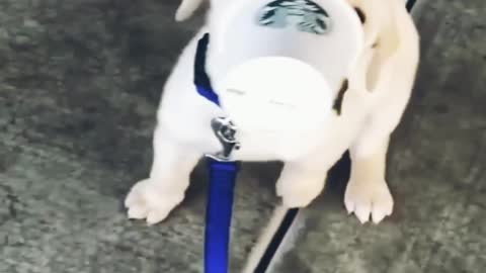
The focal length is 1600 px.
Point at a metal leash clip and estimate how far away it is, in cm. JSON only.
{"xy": [225, 139], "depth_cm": 183.2}
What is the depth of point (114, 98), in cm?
223.8
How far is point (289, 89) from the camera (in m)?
1.621
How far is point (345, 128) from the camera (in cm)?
190.3
